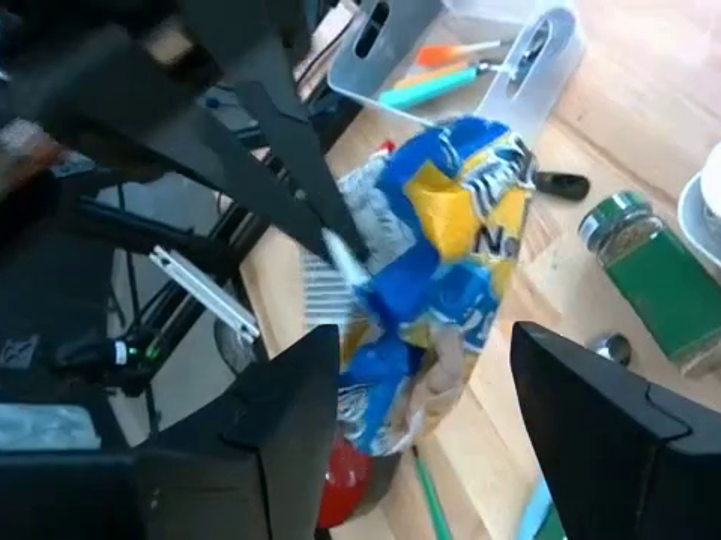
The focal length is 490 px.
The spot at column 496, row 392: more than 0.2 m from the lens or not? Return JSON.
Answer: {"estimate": true}
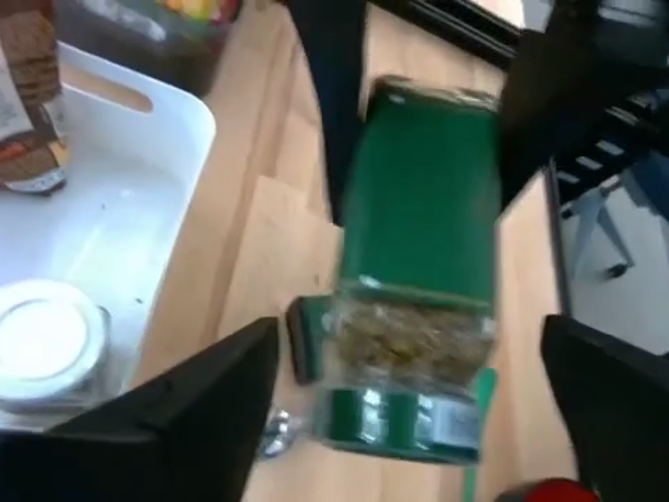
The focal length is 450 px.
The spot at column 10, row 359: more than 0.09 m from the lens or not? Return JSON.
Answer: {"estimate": true}
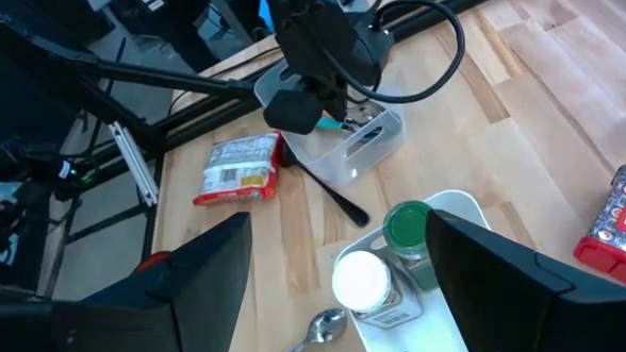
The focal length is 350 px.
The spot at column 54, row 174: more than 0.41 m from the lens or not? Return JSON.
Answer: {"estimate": true}
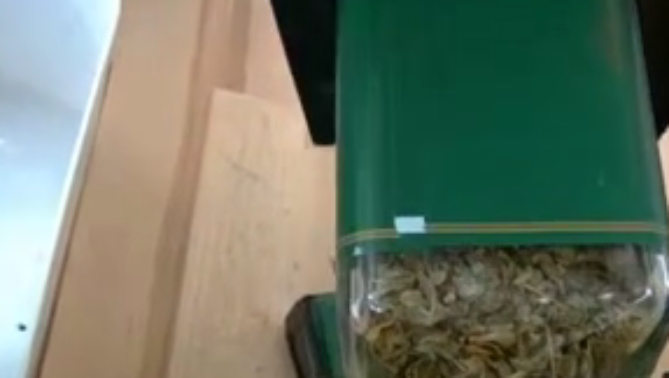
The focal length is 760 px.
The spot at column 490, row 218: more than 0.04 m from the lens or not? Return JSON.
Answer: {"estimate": true}
